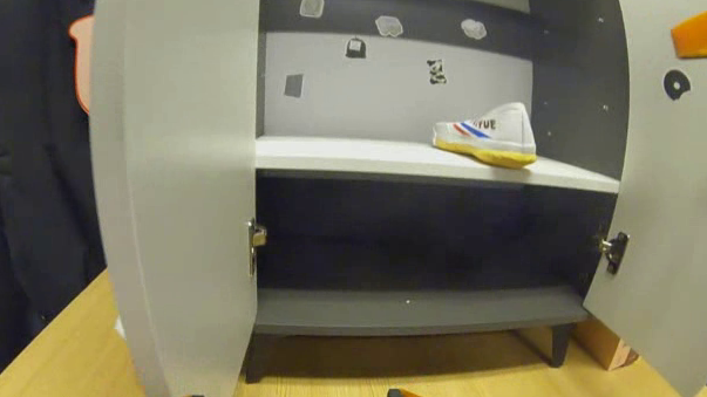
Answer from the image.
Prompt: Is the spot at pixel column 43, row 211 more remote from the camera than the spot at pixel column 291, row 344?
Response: yes

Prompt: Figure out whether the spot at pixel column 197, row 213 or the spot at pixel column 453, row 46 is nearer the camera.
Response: the spot at pixel column 197, row 213

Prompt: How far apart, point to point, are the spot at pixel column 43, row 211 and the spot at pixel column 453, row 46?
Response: 105.5 centimeters

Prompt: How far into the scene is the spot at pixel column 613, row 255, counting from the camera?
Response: 40.8 centimeters

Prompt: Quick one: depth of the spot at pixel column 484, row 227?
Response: 71.0 centimeters

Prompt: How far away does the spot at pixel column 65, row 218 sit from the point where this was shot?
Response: 78.5 centimeters

